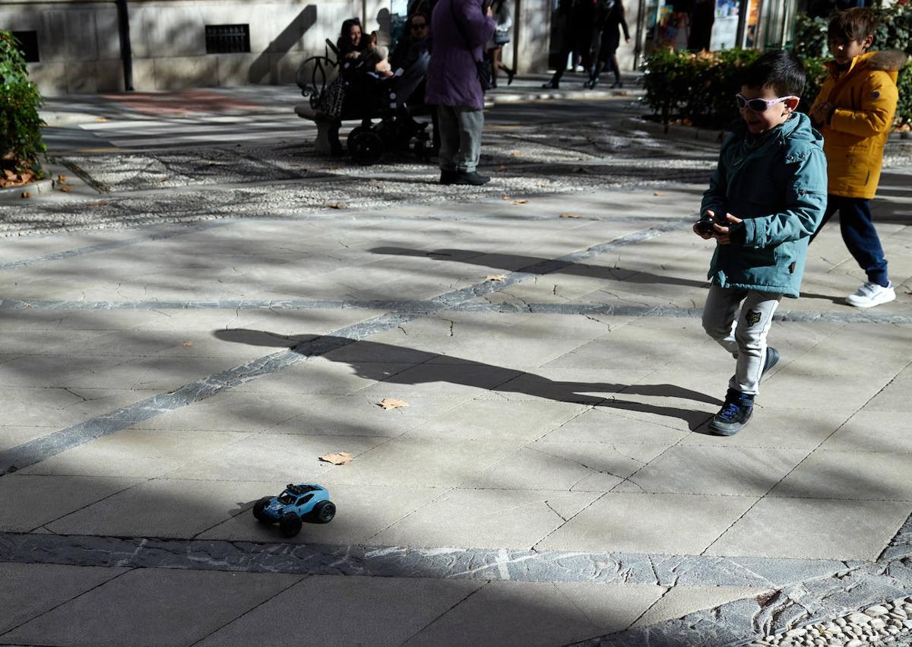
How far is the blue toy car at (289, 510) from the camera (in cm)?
370.1
